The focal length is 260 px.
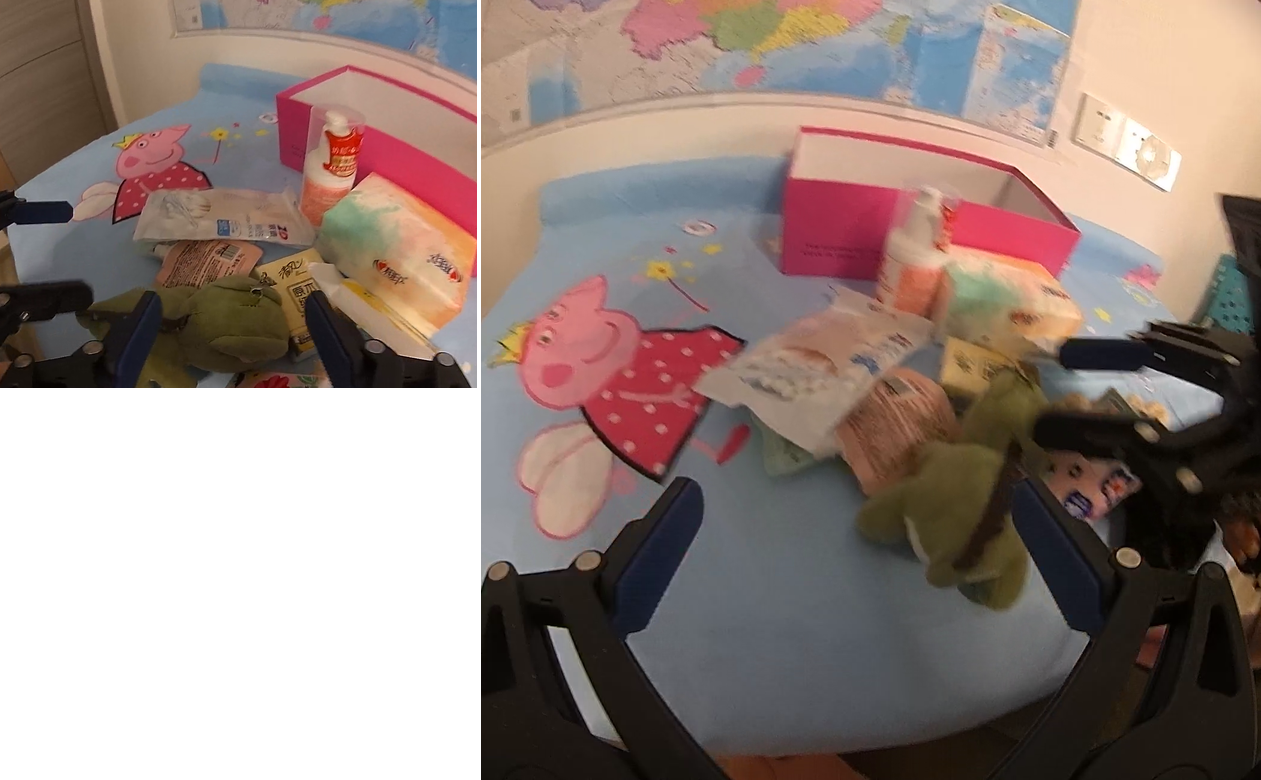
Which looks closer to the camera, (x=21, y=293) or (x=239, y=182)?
(x=21, y=293)

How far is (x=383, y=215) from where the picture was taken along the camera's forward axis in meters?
0.173

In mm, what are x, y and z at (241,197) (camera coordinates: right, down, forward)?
(3, 3, 260)

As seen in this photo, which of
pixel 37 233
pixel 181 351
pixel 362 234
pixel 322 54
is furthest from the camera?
pixel 322 54

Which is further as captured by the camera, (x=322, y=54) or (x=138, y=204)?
(x=322, y=54)

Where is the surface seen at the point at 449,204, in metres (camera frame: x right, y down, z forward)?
(0.179, 0.002, 0.170)

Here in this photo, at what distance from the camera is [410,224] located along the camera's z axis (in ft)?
0.539

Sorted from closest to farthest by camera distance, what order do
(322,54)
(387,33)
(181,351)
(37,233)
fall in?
(181,351) < (37,233) < (387,33) < (322,54)

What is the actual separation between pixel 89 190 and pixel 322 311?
0.332m

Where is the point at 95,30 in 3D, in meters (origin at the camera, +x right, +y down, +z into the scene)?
(-0.728, -0.883, 1.030)

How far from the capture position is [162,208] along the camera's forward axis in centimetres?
23.3

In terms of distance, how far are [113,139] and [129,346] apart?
42.0 cm

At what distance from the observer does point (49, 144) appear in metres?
1.120

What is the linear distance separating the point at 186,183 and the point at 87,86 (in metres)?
1.257

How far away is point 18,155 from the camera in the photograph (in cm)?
100.9

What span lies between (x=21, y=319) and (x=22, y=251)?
236 millimetres

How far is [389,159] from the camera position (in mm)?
204

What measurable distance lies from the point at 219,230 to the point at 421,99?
32.0cm

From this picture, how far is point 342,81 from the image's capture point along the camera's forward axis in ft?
1.136

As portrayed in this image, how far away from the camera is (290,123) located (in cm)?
28.2

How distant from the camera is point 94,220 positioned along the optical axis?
0.890 ft

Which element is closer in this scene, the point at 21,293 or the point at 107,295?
the point at 21,293

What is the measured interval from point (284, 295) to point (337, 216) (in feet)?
0.224
